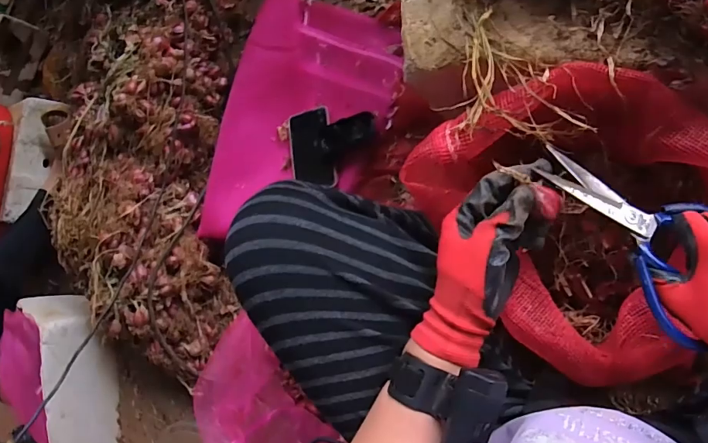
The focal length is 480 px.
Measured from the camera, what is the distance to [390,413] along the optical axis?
13.51 inches

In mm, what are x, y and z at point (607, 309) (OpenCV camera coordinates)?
(307, 102, 512)

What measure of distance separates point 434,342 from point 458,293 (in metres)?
0.041

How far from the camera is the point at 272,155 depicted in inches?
36.74

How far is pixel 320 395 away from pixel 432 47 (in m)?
0.371

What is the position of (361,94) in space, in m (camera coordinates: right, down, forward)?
(0.005, -0.233, 0.860)

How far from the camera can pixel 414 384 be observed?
13.38 inches

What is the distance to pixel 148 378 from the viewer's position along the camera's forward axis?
3.807ft

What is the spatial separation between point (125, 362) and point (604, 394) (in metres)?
1.246

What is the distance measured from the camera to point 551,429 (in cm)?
28.6

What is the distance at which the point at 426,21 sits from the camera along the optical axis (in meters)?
0.504

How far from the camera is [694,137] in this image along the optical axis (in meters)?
0.352

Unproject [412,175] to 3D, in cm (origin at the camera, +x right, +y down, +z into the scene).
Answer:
(5.7, -4.5, 46.8)

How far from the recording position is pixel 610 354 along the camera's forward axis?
0.420 meters

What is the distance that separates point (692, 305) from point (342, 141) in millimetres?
673

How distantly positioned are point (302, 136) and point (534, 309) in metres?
0.564

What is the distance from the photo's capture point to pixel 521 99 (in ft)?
1.357
